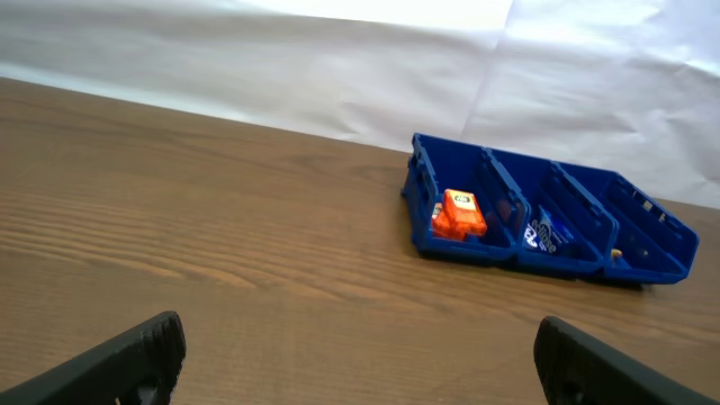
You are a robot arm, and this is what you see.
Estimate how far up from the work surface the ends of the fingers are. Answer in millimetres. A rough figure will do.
~162 mm.
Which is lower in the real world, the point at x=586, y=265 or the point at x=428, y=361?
The point at x=428, y=361.
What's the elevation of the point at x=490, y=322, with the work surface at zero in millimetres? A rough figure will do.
~0 mm.
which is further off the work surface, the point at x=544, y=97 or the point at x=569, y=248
The point at x=544, y=97.
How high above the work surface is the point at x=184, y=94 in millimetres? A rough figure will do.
~29 mm.
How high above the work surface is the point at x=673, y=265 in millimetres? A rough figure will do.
~46 mm.
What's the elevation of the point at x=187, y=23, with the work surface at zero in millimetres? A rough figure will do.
~135 mm.
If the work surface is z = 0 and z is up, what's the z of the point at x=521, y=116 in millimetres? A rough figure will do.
~99 mm.
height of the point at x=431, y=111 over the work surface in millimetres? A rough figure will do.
~79 mm.
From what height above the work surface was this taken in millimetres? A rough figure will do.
~242 mm.
